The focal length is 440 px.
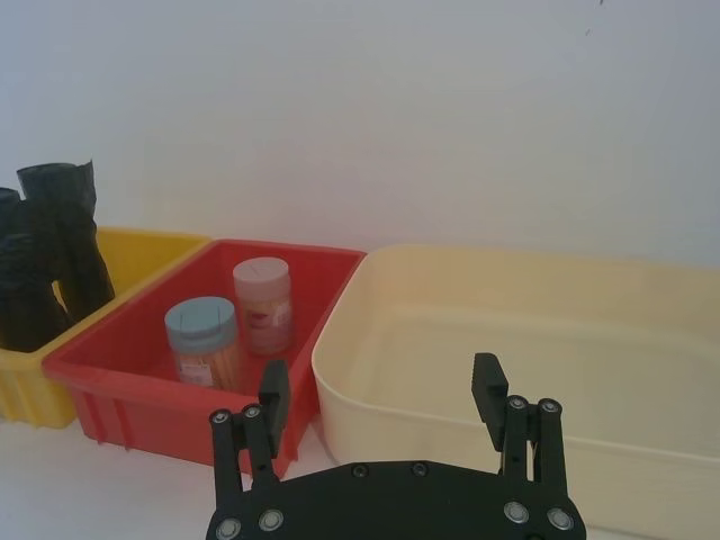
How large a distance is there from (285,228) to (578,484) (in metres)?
0.39

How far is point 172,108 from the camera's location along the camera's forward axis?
483mm

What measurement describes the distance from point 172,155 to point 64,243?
0.586 feet

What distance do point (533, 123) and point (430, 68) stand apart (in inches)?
4.22

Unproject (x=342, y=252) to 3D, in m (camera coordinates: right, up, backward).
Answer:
(-0.013, 0.017, -0.418)

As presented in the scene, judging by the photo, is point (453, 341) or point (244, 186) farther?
point (244, 186)

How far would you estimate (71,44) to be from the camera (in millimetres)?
476

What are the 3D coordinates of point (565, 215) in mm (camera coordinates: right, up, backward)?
(204, 54, -430)

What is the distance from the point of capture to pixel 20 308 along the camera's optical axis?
333 mm

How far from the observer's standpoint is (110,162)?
21.02 inches

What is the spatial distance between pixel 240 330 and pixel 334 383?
0.408 feet

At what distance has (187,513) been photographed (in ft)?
0.86

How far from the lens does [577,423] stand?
315 millimetres

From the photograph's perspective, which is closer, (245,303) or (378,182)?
(245,303)

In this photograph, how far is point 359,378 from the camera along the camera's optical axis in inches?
14.12

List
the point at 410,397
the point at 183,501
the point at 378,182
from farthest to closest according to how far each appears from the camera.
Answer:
the point at 378,182, the point at 410,397, the point at 183,501

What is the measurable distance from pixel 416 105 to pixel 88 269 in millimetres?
338

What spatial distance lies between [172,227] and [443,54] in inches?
14.88

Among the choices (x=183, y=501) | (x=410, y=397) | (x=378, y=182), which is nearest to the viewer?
(x=183, y=501)

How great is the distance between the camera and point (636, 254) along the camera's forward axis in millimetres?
427

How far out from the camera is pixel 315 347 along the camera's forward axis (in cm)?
28.2

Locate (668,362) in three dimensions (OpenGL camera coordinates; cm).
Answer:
(26.0, -7.7, -36.5)

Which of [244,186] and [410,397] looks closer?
[410,397]
